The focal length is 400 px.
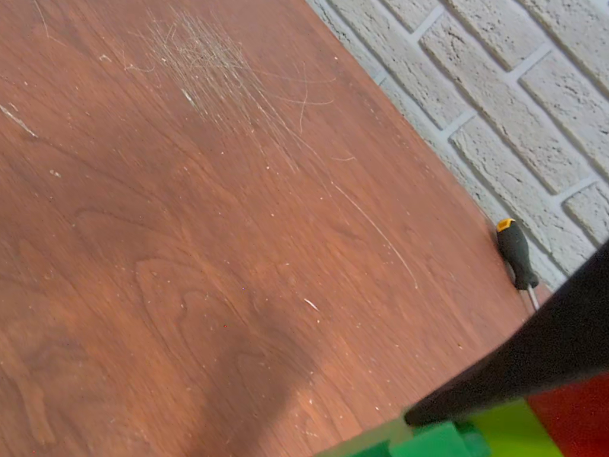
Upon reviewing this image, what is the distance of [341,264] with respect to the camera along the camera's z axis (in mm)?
318

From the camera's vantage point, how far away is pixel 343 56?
1.876 feet

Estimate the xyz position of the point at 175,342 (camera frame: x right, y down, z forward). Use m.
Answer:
(-0.066, 0.054, 0.191)

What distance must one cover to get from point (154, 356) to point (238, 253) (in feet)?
0.300

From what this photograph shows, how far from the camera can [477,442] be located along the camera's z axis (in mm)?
125

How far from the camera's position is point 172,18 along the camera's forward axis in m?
0.359

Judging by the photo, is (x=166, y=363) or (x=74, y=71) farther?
(x=74, y=71)

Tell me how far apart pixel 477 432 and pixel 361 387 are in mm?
141

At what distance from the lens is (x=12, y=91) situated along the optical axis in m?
0.209

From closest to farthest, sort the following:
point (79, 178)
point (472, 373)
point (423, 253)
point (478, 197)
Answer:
point (472, 373) → point (79, 178) → point (423, 253) → point (478, 197)

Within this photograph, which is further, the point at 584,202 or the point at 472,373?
the point at 584,202

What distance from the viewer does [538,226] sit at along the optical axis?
0.608 metres

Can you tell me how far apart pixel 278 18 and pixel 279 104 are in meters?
0.171

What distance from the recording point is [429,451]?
122 mm

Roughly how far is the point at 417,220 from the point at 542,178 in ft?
0.777

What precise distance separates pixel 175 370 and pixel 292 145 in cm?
23.3

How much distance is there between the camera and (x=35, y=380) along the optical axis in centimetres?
13.9

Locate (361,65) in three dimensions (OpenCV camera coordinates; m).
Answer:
(0.072, -0.218, 0.643)

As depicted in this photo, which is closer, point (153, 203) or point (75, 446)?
point (75, 446)

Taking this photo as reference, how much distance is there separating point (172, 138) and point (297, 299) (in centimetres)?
13.5

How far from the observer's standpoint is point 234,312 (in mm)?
226

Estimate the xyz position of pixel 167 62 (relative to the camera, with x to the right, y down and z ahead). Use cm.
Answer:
(-11.2, -12.5, 32.0)

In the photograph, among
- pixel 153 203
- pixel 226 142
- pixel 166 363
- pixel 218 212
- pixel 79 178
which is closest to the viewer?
pixel 166 363
